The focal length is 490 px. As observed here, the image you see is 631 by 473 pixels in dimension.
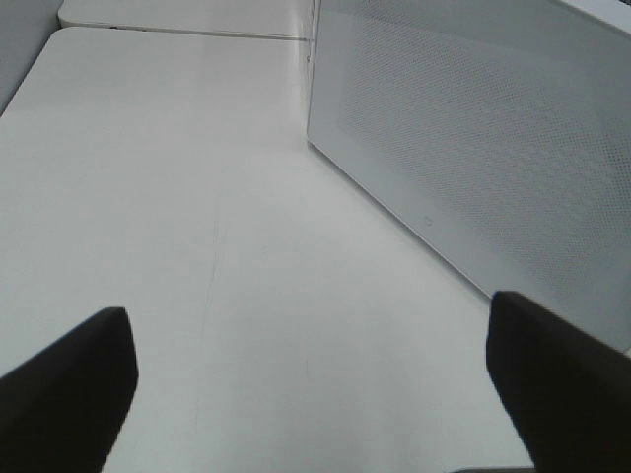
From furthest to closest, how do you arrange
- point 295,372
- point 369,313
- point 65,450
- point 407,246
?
point 407,246 > point 369,313 > point 295,372 > point 65,450

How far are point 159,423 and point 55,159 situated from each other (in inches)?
11.97

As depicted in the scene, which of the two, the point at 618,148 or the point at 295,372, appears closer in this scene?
the point at 618,148

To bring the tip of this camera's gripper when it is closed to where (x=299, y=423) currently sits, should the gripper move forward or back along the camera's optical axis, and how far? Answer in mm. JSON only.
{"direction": "forward", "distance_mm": 227}

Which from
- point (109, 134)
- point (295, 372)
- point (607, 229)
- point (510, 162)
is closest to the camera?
point (607, 229)

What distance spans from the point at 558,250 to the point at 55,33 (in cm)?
66.7

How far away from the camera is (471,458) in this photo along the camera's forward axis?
0.340 m

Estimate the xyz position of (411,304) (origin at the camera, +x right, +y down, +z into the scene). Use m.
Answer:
(0.084, 0.076, 0.418)

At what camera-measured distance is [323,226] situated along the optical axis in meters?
0.469

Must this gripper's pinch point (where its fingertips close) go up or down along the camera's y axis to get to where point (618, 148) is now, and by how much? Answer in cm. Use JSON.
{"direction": "up", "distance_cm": 7.0}

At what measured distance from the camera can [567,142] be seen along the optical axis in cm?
30.5

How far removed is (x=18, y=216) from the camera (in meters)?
0.453

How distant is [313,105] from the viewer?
510 mm

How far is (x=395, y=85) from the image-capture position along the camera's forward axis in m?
0.402

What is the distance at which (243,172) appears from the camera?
509 millimetres

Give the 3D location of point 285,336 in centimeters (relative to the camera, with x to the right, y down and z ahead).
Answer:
(-2.3, 9.8, 39.1)

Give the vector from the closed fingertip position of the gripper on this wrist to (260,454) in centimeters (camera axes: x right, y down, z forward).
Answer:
(-3.6, 13.1, 21.2)

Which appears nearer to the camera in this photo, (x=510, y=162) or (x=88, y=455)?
(x=88, y=455)

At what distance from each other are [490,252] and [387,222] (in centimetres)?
10.9

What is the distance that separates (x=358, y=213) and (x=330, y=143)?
8.5 cm

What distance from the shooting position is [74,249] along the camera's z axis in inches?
17.04

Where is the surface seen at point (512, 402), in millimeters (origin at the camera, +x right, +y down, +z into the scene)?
(45, 42, 111)

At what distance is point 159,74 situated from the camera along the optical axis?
61.4 cm

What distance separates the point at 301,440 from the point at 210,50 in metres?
0.511

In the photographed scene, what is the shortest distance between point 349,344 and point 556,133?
0.703ft

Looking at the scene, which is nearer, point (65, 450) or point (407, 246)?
point (65, 450)

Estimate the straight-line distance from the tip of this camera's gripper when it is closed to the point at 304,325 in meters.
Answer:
0.284
